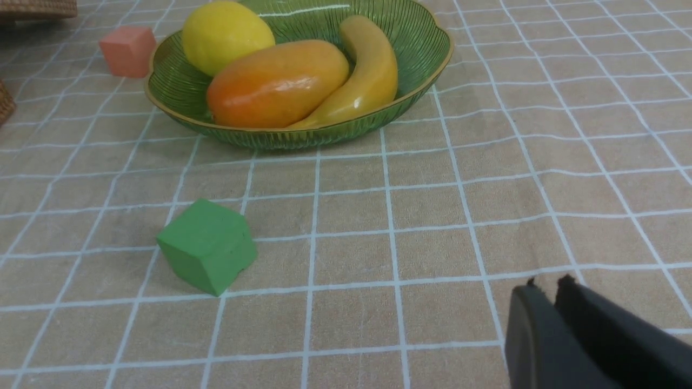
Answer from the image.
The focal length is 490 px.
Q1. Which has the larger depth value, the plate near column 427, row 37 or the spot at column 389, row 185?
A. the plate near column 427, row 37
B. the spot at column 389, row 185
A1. A.

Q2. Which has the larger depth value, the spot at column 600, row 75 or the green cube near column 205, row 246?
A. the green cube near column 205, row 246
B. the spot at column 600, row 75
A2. B.

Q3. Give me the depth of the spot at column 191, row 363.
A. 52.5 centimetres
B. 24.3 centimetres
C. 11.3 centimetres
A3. B.

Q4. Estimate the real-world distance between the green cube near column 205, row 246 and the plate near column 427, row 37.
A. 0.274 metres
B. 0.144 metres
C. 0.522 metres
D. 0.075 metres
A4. A.

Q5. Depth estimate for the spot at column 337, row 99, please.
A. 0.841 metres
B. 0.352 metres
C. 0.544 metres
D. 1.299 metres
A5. B.

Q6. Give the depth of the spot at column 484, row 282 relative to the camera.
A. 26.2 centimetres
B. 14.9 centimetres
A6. A.

